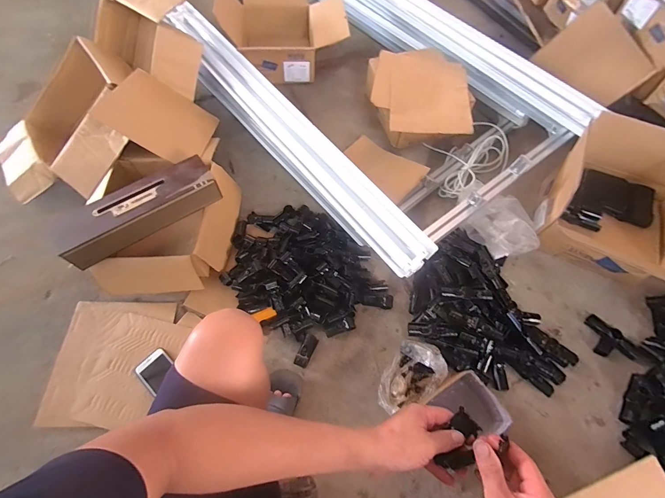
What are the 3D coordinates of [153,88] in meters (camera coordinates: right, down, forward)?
(-0.534, -0.477, 0.968)

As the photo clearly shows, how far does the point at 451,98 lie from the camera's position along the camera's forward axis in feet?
3.578

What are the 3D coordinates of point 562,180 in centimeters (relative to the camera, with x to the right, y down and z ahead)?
(66.8, -19.6, 95.5)

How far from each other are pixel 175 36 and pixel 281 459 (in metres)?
1.122

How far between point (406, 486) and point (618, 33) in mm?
1454

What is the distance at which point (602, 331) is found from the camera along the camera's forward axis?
0.877 meters

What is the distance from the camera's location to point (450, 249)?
3.136ft

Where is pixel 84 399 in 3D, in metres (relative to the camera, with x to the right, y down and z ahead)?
(-0.617, 0.377, 0.802)

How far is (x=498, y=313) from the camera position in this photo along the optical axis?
0.848 metres

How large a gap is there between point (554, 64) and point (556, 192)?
22.03 inches

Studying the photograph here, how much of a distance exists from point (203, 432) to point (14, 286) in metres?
0.981

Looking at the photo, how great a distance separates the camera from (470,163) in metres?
1.094

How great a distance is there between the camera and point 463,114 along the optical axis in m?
1.049

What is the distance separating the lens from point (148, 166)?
939mm

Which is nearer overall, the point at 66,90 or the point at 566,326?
the point at 566,326

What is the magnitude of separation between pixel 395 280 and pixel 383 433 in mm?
548

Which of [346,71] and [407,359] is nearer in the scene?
[407,359]

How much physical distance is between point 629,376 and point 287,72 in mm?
1433

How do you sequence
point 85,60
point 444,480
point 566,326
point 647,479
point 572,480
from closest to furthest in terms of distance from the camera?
point 444,480
point 647,479
point 572,480
point 566,326
point 85,60

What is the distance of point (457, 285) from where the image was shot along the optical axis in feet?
2.904

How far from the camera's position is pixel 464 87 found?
111.7 cm

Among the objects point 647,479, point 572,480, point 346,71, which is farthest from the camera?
point 346,71
